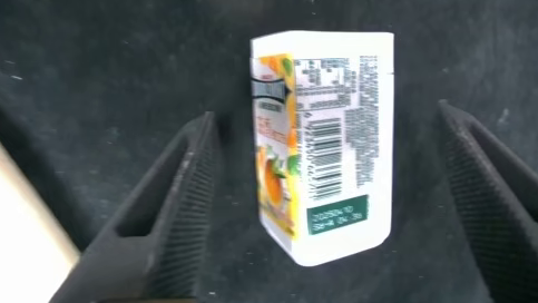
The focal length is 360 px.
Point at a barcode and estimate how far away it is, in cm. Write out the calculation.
Location: (323, 129)
Opposite edges: (324, 119), (324, 198)
Apparent span = 198 − 119 = 79 px
Actual span ≈ 2.6 cm
Distance from the camera = focal length × actual span / apparent span = 360 × 2.6 / 79 = 11.8 cm
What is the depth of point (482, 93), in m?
0.207
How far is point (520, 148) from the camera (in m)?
0.228
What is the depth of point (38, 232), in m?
0.103
